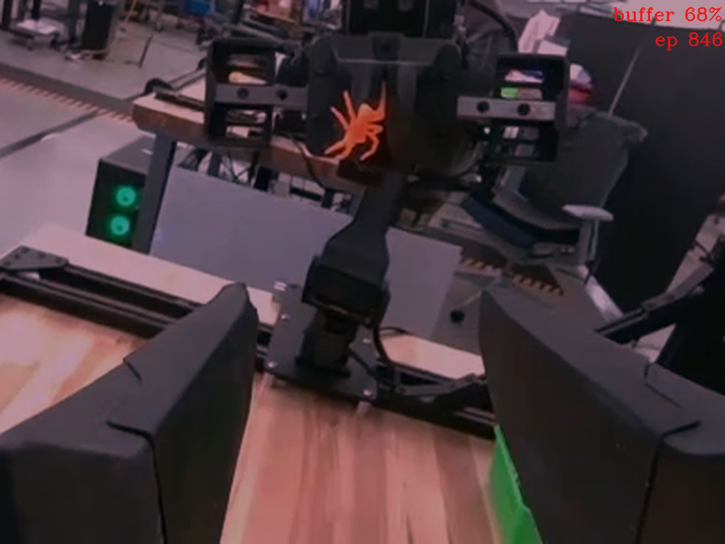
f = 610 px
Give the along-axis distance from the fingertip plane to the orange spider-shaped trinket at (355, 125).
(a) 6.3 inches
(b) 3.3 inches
a
